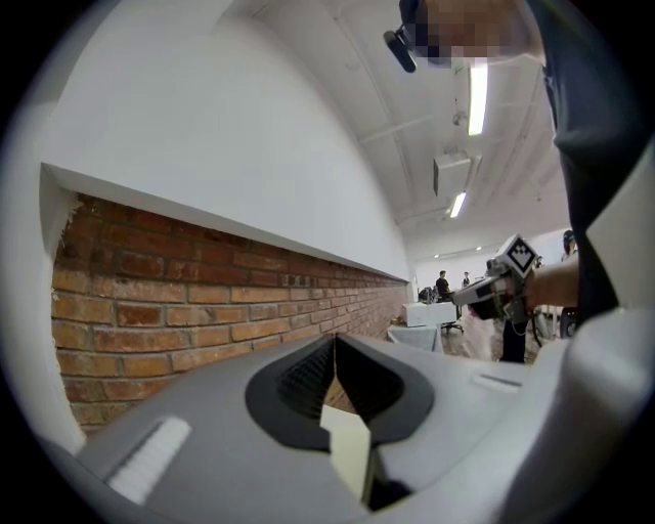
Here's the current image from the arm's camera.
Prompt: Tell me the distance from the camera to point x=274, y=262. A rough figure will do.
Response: 573 millimetres

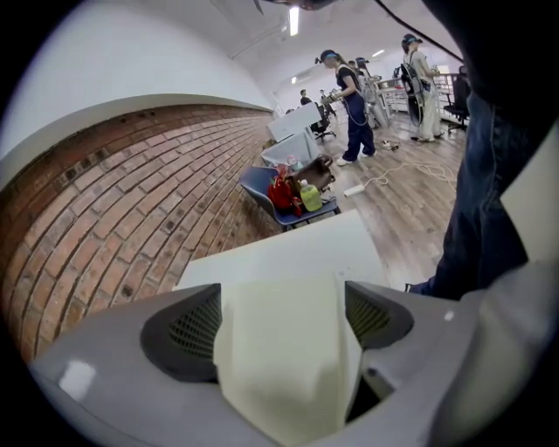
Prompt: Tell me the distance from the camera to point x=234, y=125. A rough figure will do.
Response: 1194 millimetres

